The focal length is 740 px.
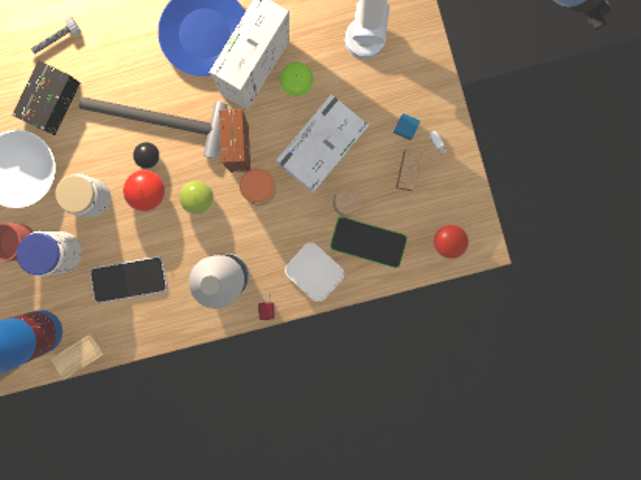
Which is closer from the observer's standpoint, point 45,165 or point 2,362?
point 2,362

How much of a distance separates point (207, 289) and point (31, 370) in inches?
20.87

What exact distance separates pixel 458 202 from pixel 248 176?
42.8cm

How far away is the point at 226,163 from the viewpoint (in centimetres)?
130.8

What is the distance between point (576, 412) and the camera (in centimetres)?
218.6

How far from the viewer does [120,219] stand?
146.1 cm

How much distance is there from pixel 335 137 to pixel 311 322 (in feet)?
2.83

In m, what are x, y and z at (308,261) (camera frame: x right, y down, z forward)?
(-0.024, 0.043, 1.473)

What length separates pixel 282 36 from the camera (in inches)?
53.55

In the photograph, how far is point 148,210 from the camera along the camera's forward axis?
1420mm

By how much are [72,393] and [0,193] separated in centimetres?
89.1

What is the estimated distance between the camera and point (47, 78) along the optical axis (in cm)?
138.4

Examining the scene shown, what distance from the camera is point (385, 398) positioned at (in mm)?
2166

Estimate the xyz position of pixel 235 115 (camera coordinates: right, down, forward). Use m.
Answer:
(-0.148, -0.217, 1.284)

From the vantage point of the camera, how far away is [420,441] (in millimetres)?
2170
